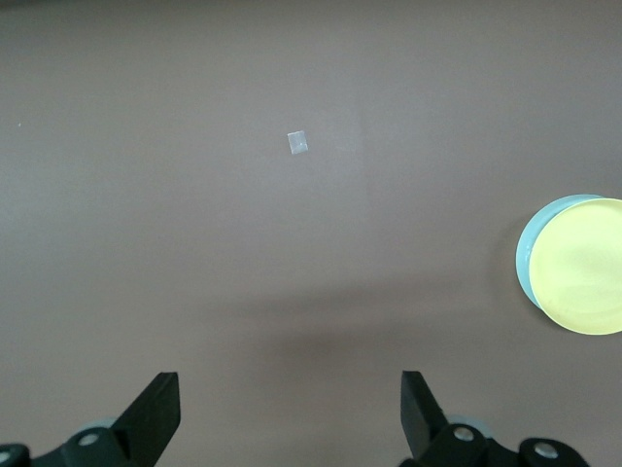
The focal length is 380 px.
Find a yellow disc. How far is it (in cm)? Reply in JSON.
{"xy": [575, 263], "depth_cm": 52.2}
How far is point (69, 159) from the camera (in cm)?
55.7
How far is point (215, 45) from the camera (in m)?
0.528
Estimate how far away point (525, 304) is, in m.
0.545
